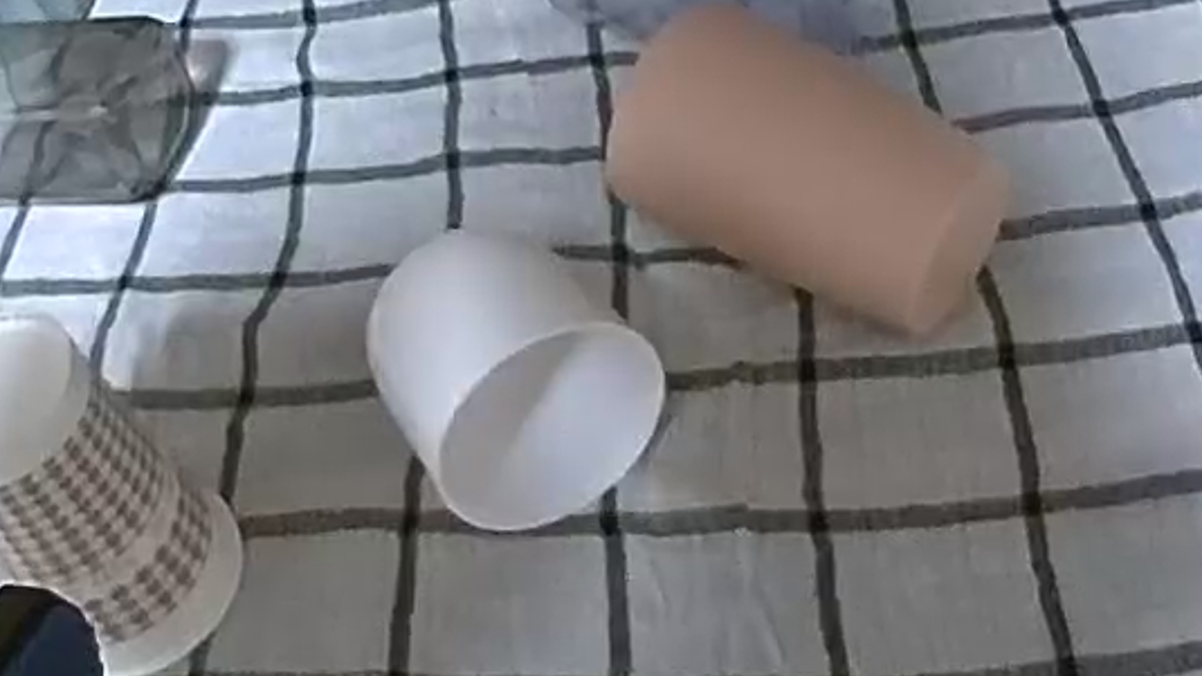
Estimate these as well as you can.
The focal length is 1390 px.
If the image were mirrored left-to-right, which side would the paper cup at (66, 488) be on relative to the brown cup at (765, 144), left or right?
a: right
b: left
a
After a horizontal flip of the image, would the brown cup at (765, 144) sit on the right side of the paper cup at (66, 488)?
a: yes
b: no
b
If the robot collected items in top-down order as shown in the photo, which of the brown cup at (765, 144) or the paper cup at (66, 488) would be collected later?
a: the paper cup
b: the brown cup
a
